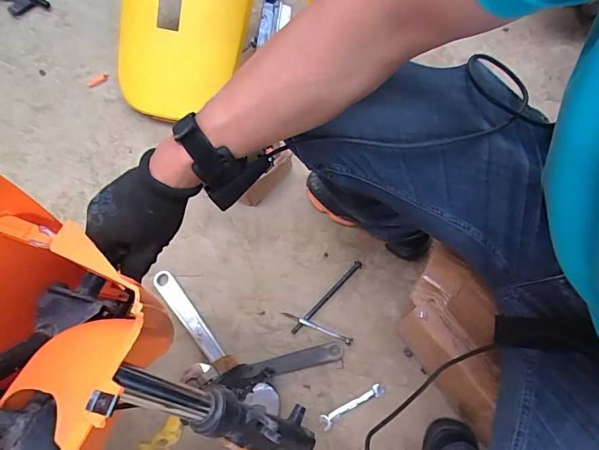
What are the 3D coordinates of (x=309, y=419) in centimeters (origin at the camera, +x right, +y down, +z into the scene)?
(1.7, 34.6, 68.4)

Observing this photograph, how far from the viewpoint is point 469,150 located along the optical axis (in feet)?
1.27

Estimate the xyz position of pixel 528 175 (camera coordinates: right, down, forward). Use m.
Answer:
(0.229, -0.050, 0.384)

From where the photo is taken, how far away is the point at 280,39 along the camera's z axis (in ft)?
1.01

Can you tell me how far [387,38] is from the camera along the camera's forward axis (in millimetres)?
303

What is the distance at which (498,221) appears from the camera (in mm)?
412

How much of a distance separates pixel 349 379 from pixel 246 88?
573 millimetres

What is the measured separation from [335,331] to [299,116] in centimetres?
50.2

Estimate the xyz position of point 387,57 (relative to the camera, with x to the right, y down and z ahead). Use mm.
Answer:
(71, -135, 312)

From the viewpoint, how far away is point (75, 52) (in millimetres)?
986

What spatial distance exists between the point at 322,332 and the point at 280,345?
3.23 inches

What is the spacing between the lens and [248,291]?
2.505 ft

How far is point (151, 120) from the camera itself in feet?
2.89

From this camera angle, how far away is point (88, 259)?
23.1 centimetres

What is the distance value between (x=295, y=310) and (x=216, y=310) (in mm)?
156

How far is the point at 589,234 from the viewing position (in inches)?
11.42

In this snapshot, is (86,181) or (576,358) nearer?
(576,358)

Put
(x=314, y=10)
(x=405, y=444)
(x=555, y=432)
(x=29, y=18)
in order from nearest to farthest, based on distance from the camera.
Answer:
(x=314, y=10) → (x=555, y=432) → (x=405, y=444) → (x=29, y=18)

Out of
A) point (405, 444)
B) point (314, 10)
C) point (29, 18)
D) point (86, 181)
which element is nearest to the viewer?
point (314, 10)

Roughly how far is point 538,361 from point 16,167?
1.03 metres

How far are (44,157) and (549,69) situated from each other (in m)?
1.17

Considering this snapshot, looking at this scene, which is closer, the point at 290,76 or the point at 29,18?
the point at 290,76

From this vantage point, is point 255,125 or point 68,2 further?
point 68,2
